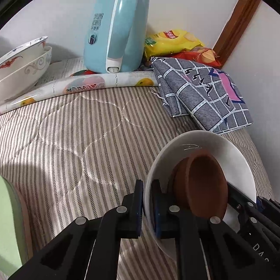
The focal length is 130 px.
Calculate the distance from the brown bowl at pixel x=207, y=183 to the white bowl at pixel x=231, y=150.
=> 45 mm
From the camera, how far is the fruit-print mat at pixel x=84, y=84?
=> 216 mm
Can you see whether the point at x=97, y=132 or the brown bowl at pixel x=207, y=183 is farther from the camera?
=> the point at x=97, y=132
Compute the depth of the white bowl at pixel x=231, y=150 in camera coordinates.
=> 118 mm
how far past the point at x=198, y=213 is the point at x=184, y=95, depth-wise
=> 109 mm
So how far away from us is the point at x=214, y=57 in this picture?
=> 268 mm
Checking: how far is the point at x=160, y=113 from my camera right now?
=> 242 mm
